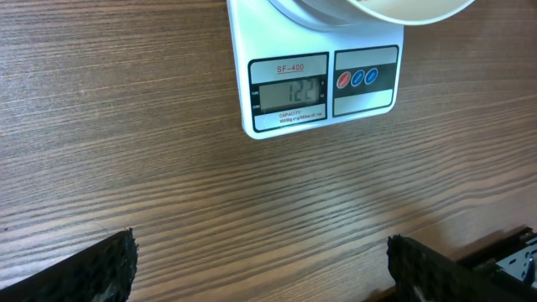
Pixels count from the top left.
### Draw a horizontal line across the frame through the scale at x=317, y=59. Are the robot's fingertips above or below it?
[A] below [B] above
A

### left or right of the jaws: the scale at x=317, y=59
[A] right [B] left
A

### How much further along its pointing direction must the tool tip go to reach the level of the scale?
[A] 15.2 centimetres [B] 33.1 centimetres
A

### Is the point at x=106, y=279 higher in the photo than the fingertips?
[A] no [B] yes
A

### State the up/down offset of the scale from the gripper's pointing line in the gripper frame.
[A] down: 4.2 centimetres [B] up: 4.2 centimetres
B

